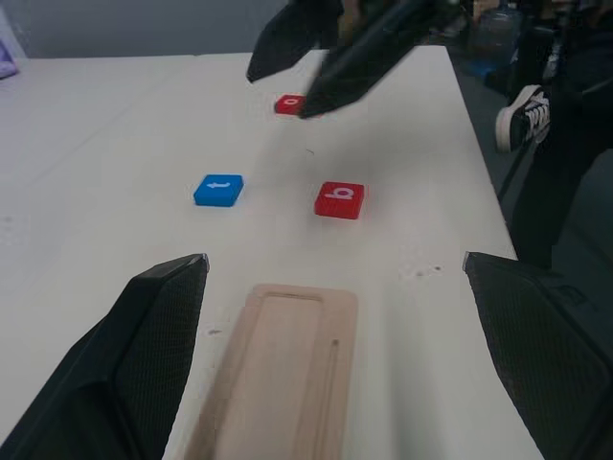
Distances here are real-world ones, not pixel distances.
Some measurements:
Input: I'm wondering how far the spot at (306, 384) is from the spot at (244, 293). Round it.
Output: 3 in
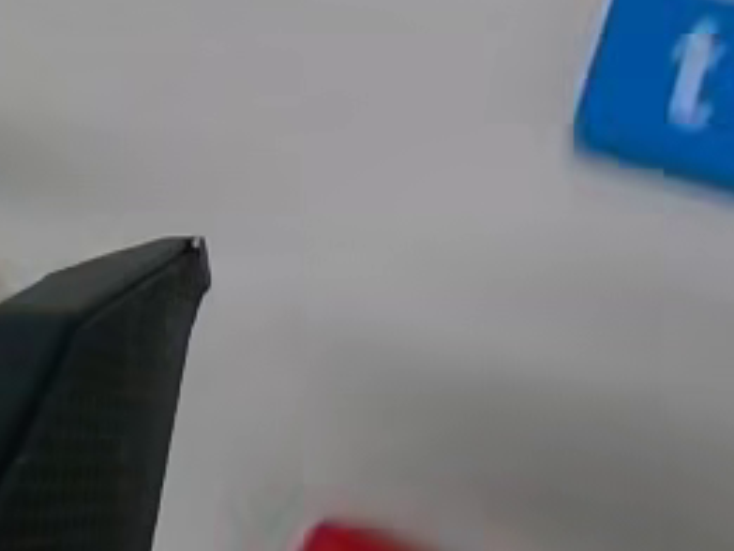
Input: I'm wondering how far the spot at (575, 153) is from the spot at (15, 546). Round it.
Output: 5 in
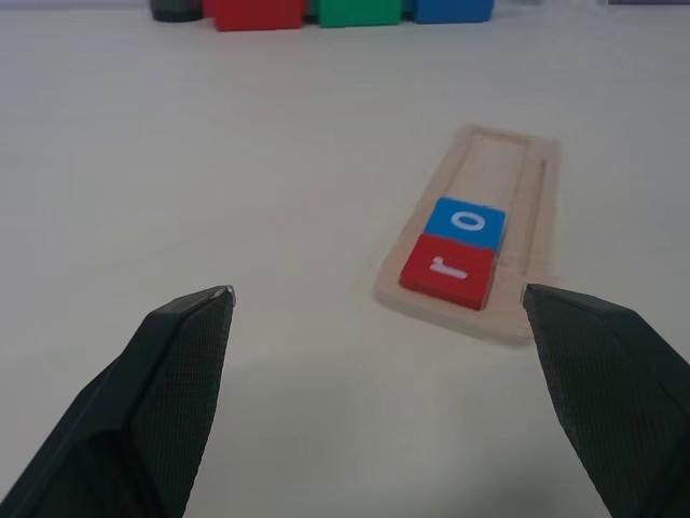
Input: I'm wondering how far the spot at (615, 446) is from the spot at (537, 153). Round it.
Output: 9 in
